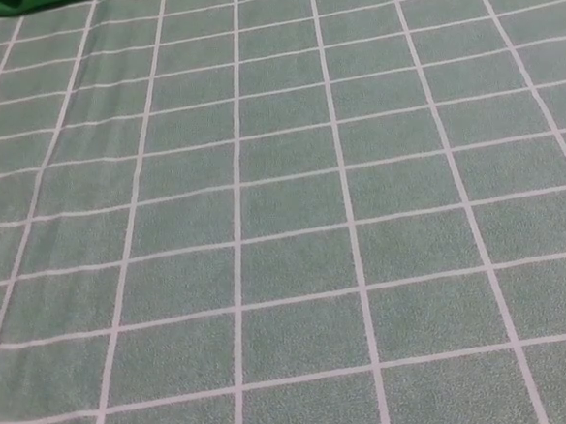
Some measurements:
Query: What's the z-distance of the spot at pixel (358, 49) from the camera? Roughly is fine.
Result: around 47 cm
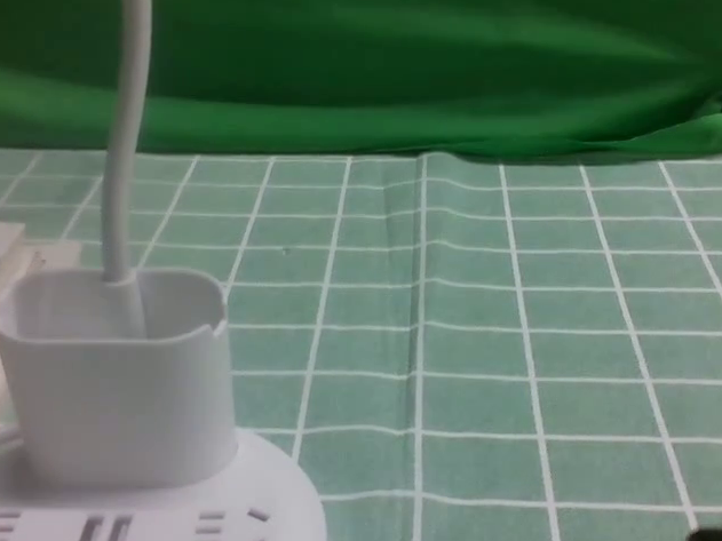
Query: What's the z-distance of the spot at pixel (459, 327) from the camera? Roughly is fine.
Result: around 47 cm
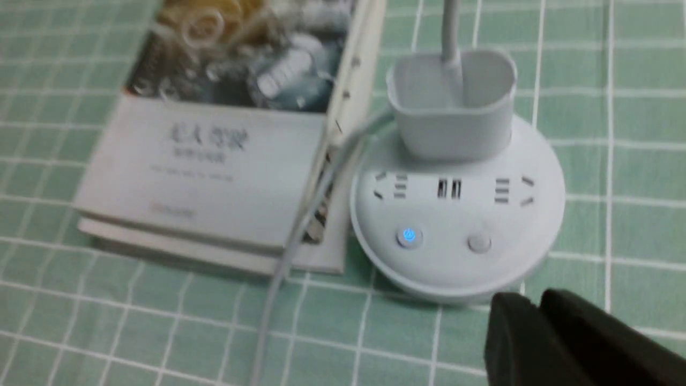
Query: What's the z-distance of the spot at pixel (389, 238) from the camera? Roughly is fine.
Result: around 31 cm
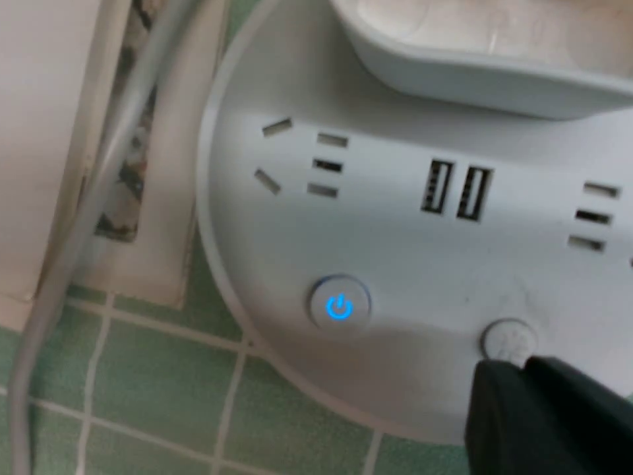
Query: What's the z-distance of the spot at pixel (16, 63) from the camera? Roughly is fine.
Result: around 15 cm
